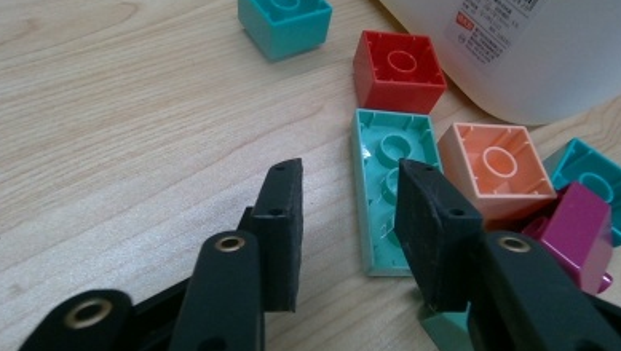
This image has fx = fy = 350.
1. What's the camera's distance to the spot at pixel (11, 53), in millimeters?
142 millimetres
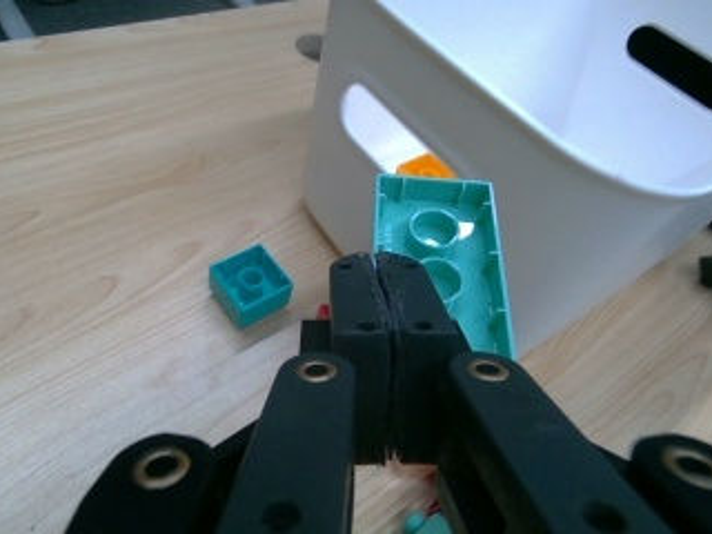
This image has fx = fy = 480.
2. What's the camera's distance to the spot at pixel (684, 268), in millimeters?
371 millimetres
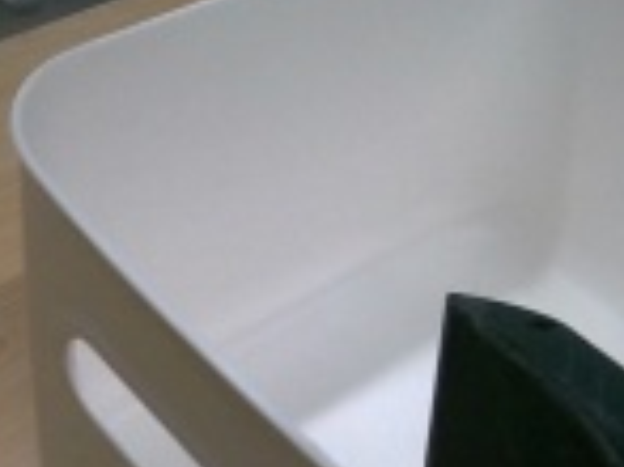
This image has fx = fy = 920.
3. What's the camera's distance to the spot at pixel (65, 214), in millimeters?
181 millimetres
